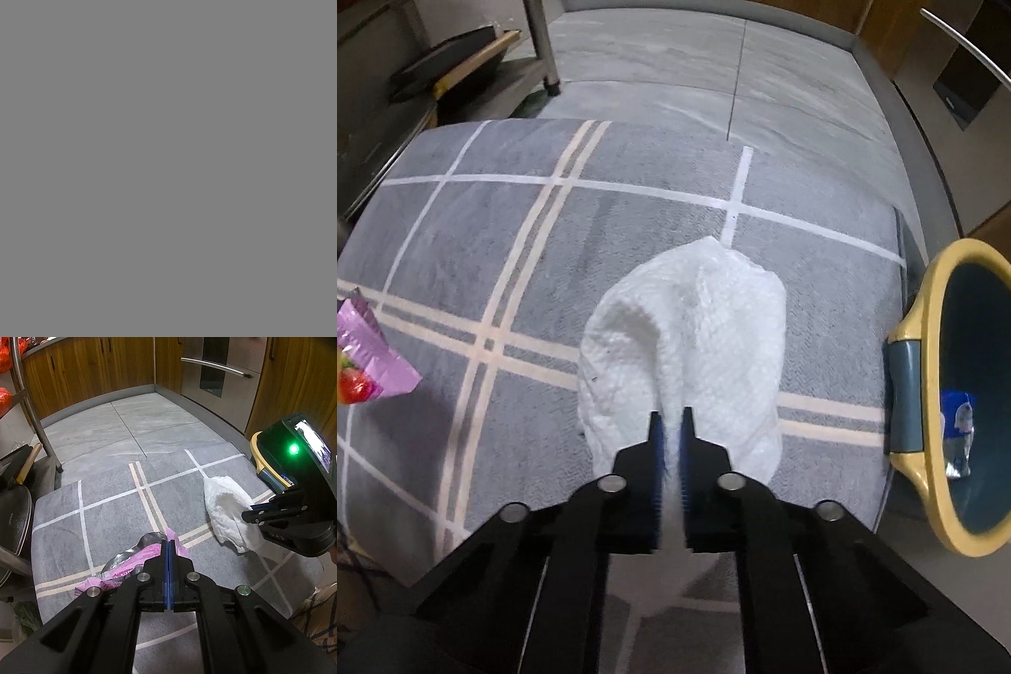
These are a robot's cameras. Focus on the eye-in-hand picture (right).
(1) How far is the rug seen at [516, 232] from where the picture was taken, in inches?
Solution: ~7.4 inches
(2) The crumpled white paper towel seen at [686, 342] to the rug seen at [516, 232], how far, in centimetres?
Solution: ~14.3 centimetres
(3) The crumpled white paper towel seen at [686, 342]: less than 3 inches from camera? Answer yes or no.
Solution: no
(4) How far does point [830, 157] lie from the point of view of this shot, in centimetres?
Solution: ~52.1 centimetres
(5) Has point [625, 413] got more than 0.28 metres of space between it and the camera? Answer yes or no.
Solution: no
